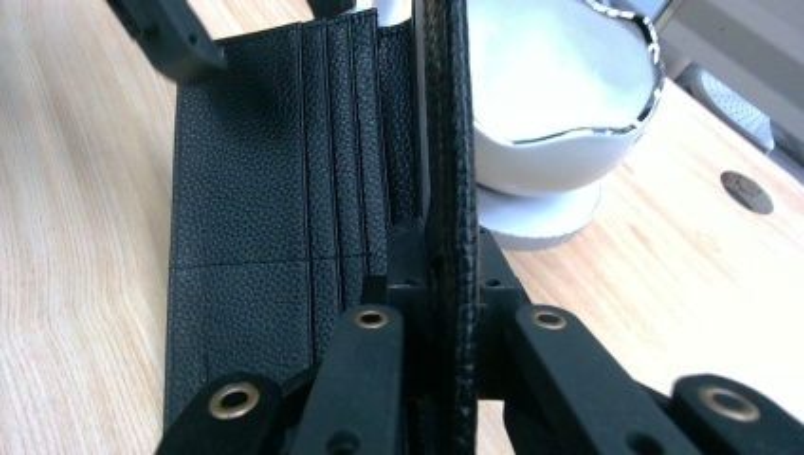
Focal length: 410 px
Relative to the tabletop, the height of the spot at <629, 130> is 9.1 centimetres.
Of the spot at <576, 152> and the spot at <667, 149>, the spot at <667, 149> is lower.
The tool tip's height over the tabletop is 10.1 centimetres.
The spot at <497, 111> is 6.9 centimetres above the tabletop.
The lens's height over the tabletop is 19.2 centimetres.
